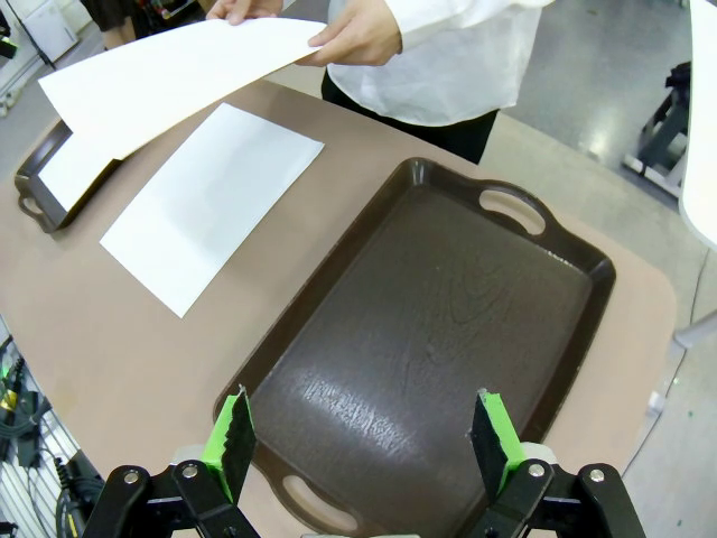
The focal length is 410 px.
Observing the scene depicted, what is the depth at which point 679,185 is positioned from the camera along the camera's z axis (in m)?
1.43

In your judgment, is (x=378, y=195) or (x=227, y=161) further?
(x=227, y=161)

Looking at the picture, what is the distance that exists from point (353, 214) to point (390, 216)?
4.6 cm

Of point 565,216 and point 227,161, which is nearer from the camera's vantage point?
point 565,216

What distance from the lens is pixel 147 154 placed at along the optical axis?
576 millimetres

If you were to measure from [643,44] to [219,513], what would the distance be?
3.20 m

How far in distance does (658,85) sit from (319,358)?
262.3 centimetres

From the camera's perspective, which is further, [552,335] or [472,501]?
[552,335]

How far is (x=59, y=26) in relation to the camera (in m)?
2.30

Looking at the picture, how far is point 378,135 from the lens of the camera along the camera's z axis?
0.53 metres

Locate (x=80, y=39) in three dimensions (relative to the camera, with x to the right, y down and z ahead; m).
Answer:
(-2.623, -2.247, 2.636)

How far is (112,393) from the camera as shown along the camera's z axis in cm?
42.3

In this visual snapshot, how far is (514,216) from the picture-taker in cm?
45.1

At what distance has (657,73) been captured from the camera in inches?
71.43

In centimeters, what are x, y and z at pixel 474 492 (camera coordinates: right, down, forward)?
(11.1, 20.6, 34.4)

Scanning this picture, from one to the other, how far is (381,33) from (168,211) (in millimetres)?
369

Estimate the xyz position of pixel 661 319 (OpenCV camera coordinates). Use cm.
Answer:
(36.6, 4.9, 39.4)

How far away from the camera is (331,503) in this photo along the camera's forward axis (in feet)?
1.15

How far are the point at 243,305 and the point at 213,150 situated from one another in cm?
26.0

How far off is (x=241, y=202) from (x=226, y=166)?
7.5 cm

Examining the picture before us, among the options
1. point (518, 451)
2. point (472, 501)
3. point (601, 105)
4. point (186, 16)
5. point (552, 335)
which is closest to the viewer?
point (518, 451)

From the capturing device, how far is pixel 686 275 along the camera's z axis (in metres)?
1.33

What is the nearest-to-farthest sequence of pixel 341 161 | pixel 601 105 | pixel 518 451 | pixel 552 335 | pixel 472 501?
pixel 518 451, pixel 472 501, pixel 552 335, pixel 341 161, pixel 601 105
